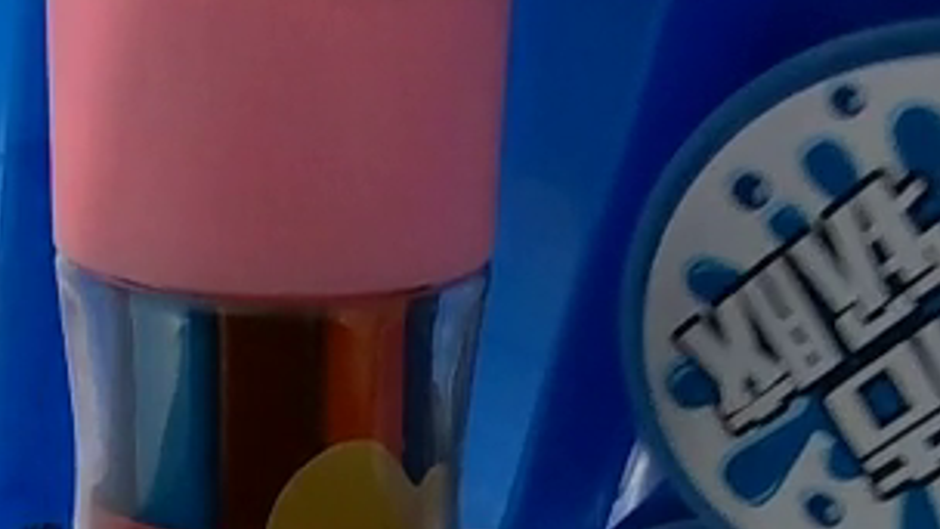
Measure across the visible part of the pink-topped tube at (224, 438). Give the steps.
True size ≈ 3.9 cm
Edges: (77, 438), (463, 440)
Size in pixels = √((463 - 77)² + (440 - 438)²) = 386 px
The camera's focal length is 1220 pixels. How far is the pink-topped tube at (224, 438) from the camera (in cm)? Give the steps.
Depth = focal length × true size / size in pixels = 1220 × 3.9 / 386 = 12.3 cm
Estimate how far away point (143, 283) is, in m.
0.11
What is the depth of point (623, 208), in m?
0.16
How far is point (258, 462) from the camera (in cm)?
11.2
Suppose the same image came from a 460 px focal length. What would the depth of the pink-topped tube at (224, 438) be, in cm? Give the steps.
Depth = focal length × true size / size in pixels = 460 × 3.9 / 386 = 4.6 cm
